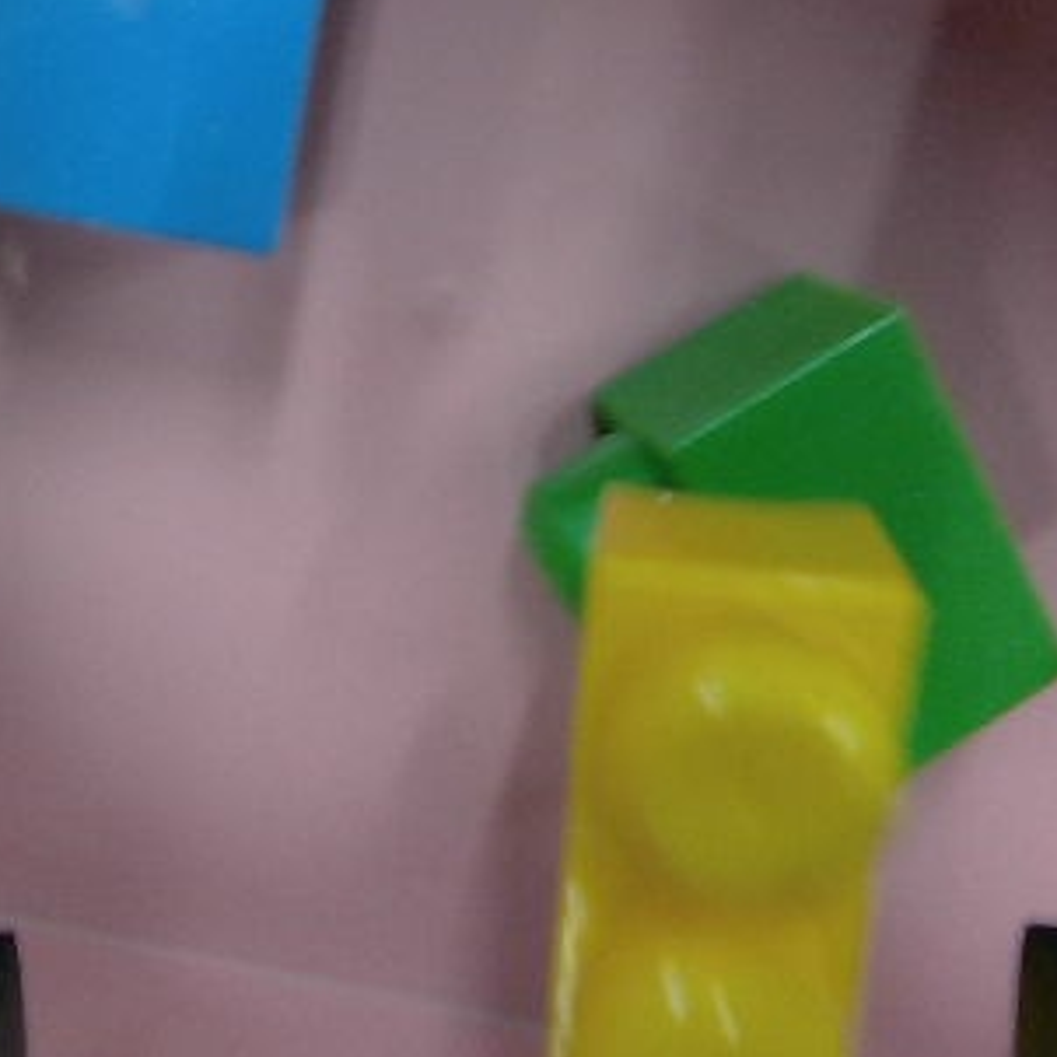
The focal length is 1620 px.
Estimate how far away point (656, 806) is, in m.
0.15
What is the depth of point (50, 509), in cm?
23.1
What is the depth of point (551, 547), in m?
0.23
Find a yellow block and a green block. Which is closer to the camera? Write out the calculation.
Yellow block: at (754, 628), depth ≈ 15.4 cm
Green block: at (799, 400), depth ≈ 21.6 cm
Compare the depths: 15.4 < 21.6
Closer to the camera: yellow block
